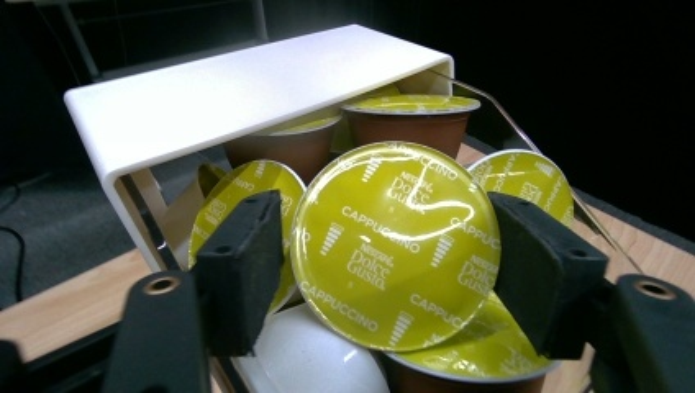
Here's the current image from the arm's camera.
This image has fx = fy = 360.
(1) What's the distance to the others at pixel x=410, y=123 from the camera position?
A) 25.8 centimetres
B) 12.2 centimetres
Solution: B) 12.2 centimetres
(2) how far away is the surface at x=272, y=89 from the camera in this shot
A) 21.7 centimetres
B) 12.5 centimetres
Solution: B) 12.5 centimetres
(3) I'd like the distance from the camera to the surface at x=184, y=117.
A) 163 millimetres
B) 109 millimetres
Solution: B) 109 millimetres
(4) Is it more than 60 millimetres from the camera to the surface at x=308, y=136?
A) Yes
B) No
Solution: A) Yes
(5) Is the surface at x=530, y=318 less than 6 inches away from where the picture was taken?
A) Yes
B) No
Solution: A) Yes
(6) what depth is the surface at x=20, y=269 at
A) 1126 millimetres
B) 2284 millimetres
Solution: A) 1126 millimetres
